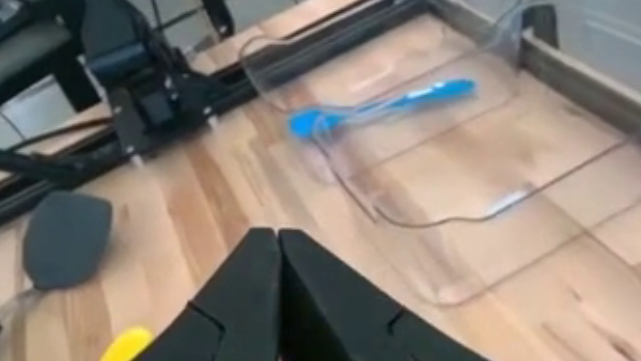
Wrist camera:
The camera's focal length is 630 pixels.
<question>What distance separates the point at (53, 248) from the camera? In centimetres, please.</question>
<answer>It's about 65.2 cm away.</answer>
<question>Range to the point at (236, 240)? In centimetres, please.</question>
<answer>Somewhere near 62.3 cm.</answer>
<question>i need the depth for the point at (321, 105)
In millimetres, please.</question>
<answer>I'd say 745 mm.</answer>
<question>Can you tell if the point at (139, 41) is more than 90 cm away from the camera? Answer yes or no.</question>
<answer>no</answer>
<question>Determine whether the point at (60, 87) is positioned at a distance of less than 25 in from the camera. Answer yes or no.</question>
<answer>no</answer>
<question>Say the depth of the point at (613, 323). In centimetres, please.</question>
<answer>Approximately 47.1 cm.</answer>
